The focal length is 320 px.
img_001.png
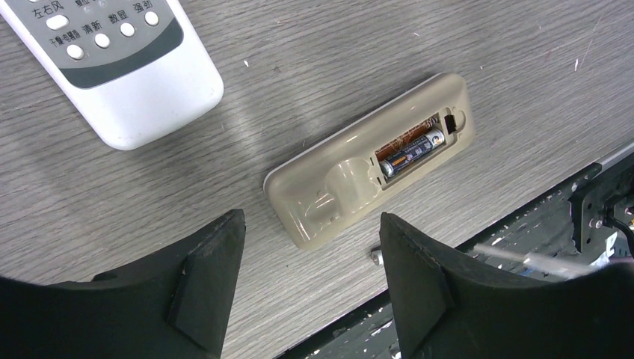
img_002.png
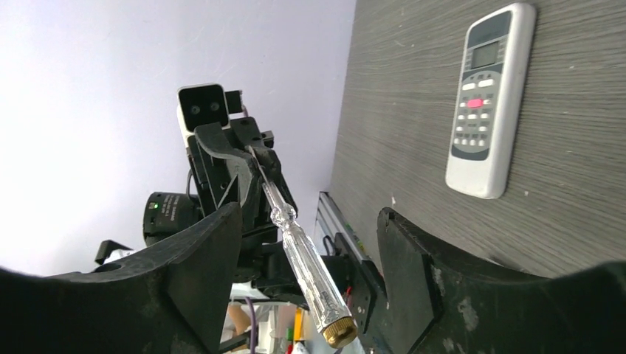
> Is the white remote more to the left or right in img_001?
left
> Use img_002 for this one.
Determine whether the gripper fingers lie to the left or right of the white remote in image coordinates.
left
